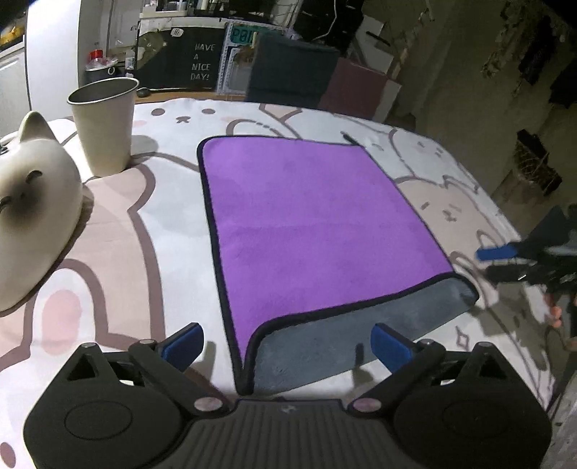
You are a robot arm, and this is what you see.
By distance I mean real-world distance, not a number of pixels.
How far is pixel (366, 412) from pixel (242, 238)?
210 millimetres
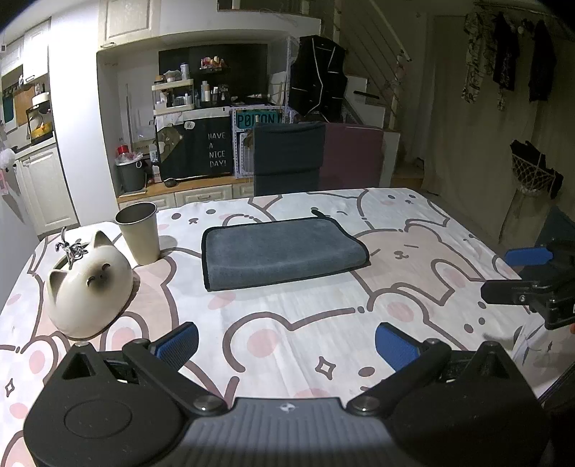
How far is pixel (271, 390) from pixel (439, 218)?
664 millimetres
